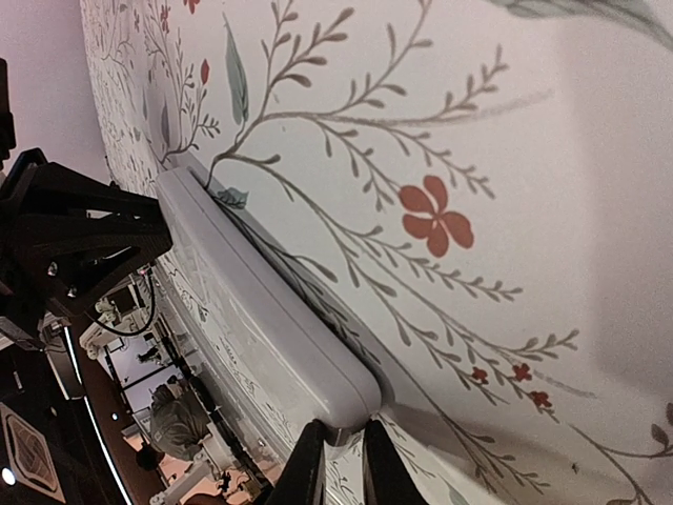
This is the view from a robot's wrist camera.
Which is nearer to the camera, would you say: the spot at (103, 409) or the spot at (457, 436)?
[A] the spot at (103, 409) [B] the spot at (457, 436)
[B] the spot at (457, 436)
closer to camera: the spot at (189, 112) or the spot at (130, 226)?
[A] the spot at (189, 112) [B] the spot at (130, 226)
[A] the spot at (189, 112)
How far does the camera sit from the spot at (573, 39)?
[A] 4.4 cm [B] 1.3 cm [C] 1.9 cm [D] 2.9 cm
[D] 2.9 cm
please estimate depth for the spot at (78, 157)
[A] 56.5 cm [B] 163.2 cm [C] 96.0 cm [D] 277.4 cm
[A] 56.5 cm
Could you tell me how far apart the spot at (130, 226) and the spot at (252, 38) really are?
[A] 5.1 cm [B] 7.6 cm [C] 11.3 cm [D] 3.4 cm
[C] 11.3 cm
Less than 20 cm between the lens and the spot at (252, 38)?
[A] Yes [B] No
[A] Yes
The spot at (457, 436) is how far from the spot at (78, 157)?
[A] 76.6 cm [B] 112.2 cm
[A] 76.6 cm
